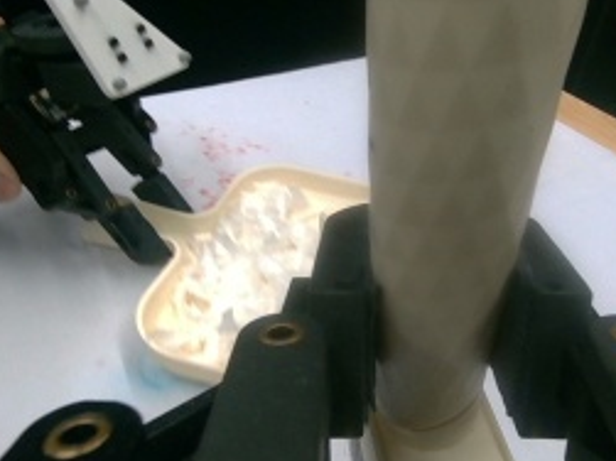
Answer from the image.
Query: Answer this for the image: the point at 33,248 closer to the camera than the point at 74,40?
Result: no
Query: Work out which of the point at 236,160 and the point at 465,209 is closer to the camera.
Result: point at 465,209
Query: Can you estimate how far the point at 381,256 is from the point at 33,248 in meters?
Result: 0.318
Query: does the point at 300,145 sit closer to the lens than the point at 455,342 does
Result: no
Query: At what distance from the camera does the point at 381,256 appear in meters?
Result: 0.079
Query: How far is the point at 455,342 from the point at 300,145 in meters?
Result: 0.370
